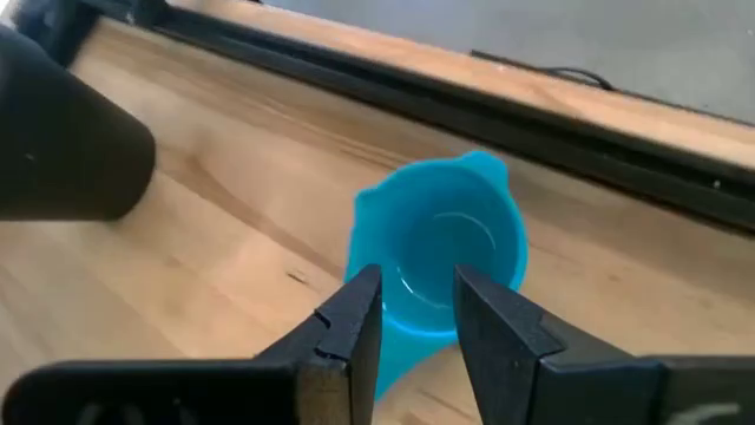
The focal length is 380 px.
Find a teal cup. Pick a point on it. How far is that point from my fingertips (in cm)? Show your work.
Where the fingertips would meet: pixel (421, 279), depth ≈ 10.9 cm
Teal cup: pixel (439, 256), depth ≈ 17.6 cm
Ahead = object depth - fingertip depth = 17.6 - 10.9 = 6.7 cm
Right of the fingertips ≈ 1.5 cm
Down from the fingertips ≈ 0.1 cm
Straight-line distance = √(ahead² + right² + down²) = √(6.7² + 1.5² + 0.1²) = 6.9 cm
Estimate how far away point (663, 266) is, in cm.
15.7
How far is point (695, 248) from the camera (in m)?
0.15
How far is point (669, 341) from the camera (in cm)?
15.1
